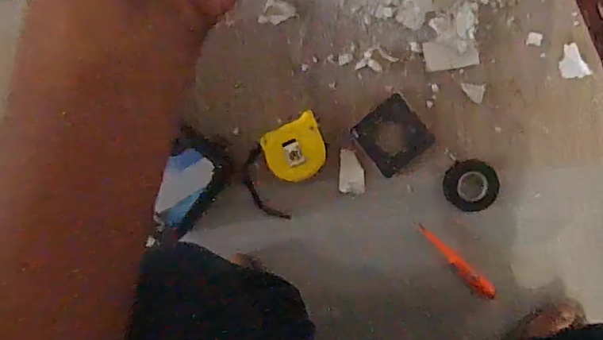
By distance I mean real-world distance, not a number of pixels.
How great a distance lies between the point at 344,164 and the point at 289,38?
0.18 metres

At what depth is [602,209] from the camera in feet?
1.93

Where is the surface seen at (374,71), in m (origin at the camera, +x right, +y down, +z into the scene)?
(0.096, -0.131, 0.601)

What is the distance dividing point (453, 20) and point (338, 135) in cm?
20.8

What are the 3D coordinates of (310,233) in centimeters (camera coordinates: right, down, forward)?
(1.2, 8.5, 61.0)

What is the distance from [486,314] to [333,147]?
29.9 cm

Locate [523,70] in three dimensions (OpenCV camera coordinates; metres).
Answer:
(0.285, -0.128, 0.584)

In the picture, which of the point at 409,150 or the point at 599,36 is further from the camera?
the point at 409,150

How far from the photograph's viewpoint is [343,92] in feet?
2.00

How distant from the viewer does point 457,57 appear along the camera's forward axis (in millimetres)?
590

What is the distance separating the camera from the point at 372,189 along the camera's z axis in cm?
61.1

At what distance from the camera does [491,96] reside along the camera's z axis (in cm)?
59.4

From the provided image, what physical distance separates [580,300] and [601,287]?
3.1 cm

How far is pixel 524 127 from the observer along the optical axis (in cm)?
59.3

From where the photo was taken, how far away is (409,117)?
60.3 cm

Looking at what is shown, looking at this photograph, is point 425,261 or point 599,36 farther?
point 425,261

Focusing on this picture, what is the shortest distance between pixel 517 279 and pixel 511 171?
14.6 cm

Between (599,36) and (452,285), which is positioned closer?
(599,36)

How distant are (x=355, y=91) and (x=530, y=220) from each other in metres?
0.29

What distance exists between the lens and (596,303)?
604 millimetres

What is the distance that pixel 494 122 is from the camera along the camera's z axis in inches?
23.55
